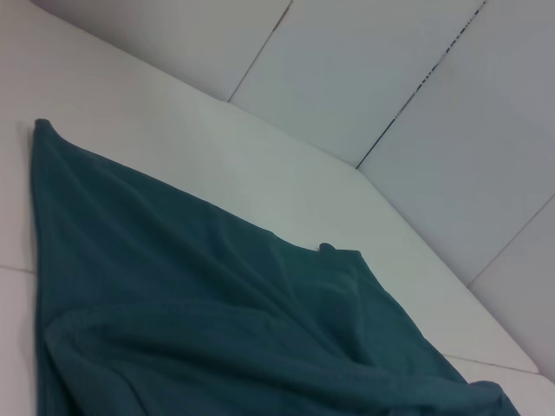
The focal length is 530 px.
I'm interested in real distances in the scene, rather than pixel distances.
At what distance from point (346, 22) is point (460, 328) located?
58.1cm

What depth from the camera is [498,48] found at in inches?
41.12

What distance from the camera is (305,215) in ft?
2.435

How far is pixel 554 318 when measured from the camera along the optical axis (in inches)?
33.47

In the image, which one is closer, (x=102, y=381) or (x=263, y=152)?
(x=102, y=381)

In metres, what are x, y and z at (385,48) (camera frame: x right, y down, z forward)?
(0.225, -0.326, 1.057)

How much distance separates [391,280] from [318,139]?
467 millimetres

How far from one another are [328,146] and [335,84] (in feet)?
0.474

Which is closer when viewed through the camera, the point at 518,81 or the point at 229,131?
the point at 229,131

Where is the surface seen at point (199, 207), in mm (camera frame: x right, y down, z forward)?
(-73, -4, 528)

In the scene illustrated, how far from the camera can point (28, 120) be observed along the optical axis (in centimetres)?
48.4

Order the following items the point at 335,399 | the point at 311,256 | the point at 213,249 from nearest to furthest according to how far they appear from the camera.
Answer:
1. the point at 335,399
2. the point at 213,249
3. the point at 311,256

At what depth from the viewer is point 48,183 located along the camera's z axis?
1.359ft

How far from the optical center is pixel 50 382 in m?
0.272

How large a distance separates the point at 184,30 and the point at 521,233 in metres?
0.670

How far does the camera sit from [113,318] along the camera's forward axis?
0.335 meters

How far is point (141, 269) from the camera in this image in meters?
0.396
